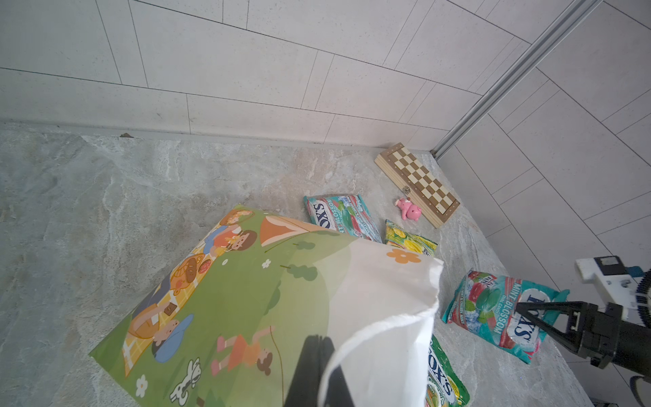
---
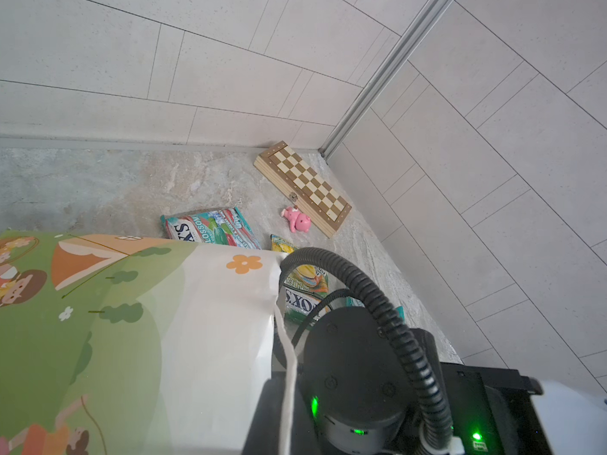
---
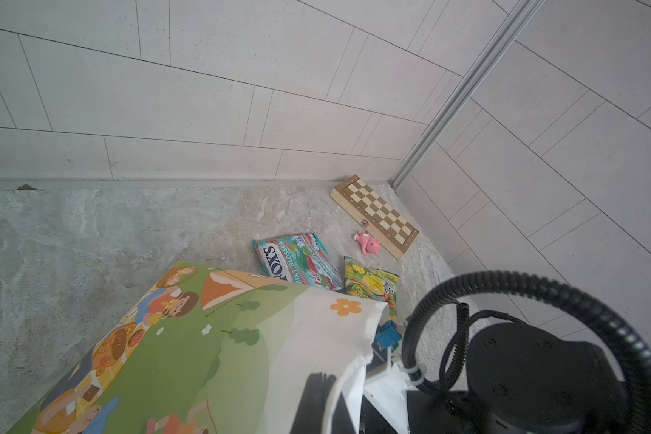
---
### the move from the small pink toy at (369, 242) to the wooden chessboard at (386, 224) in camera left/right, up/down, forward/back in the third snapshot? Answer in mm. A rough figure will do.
Right 58 mm; up 43 mm; forward 52 mm.

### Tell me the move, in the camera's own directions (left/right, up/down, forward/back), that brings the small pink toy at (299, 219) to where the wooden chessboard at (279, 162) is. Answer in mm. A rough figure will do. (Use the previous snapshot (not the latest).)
Left 43 mm; up 129 mm; forward 64 mm.

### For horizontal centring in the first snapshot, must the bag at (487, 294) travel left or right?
Left.

